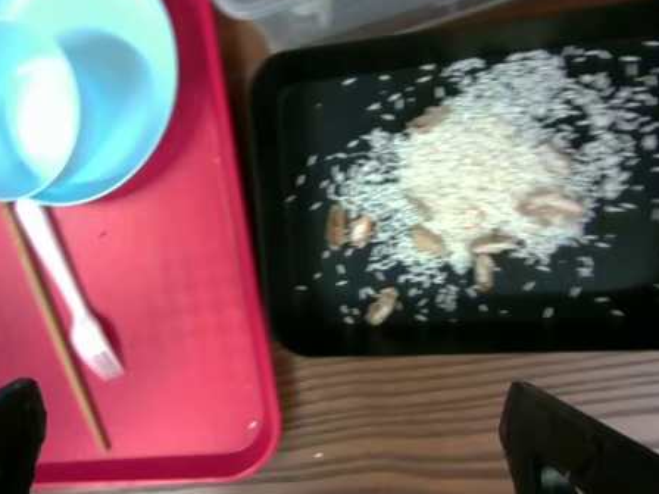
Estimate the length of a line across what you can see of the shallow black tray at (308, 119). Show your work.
True span ≈ 19.1 cm
Edge pixels: (495, 25), (502, 350)
Span in pixels = sqrt((502 - 495)^2 + (350 - 25)^2) = 325 px
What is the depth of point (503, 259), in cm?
30.0
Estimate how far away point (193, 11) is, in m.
0.33
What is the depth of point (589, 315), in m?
0.29
